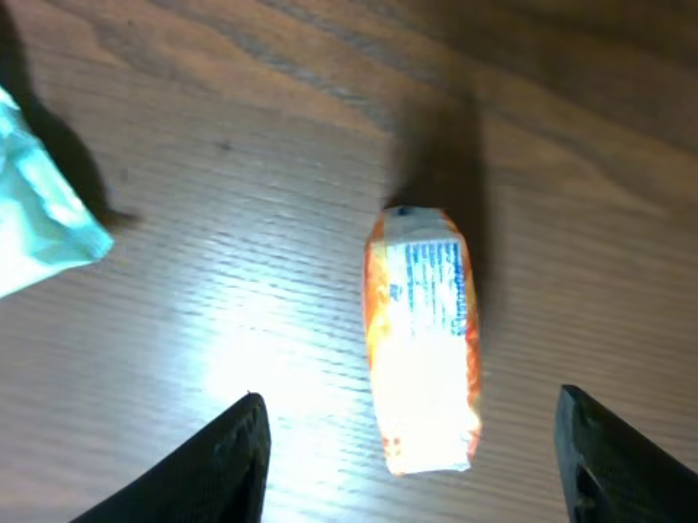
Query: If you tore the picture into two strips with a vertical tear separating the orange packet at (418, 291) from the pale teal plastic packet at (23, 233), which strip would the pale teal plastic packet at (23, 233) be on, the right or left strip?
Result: Left.
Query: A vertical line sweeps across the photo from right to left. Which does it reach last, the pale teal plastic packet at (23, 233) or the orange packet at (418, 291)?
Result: The pale teal plastic packet.
